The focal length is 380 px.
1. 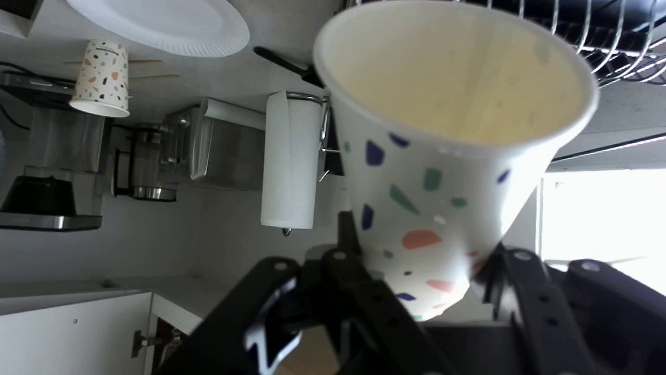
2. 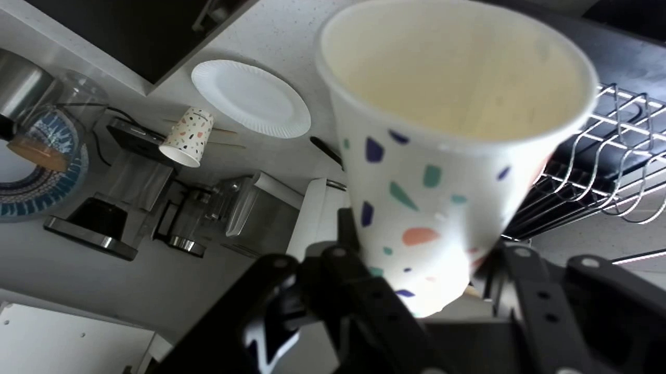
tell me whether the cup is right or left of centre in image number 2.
Left
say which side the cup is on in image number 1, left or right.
Left
